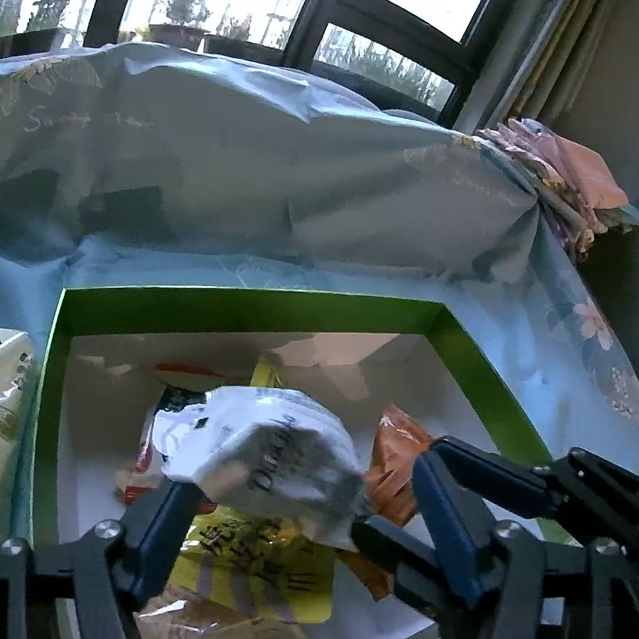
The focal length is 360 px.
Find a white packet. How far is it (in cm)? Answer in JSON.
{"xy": [267, 453], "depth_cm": 11.4}
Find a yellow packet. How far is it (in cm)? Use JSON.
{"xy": [250, 565], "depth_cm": 12.7}
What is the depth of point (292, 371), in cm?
26.5
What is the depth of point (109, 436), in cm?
18.3
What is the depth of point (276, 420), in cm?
11.5
